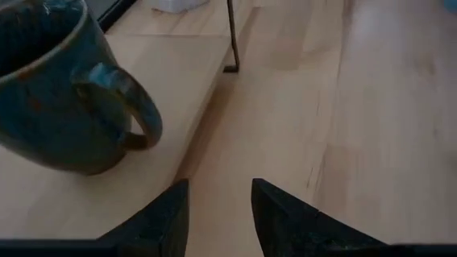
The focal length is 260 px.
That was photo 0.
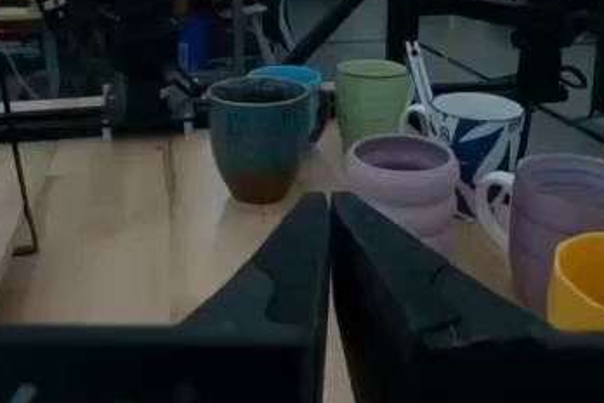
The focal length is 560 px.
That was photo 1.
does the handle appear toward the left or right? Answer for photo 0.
left
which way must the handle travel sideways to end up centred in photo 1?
left
